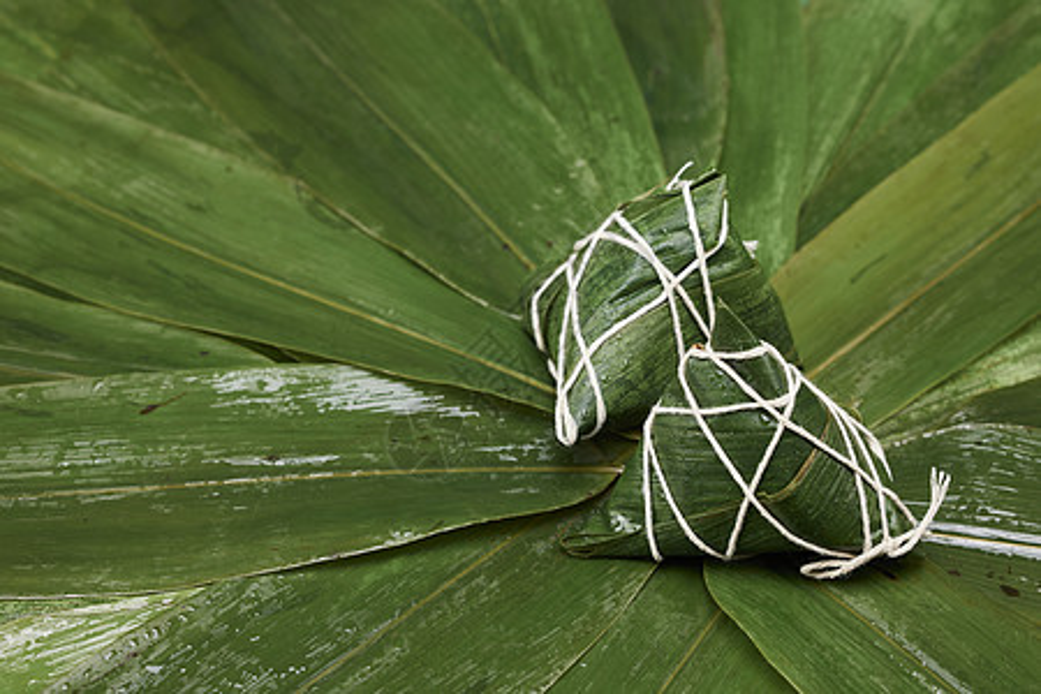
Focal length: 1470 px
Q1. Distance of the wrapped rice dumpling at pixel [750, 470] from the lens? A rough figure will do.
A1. Close to 39 cm.

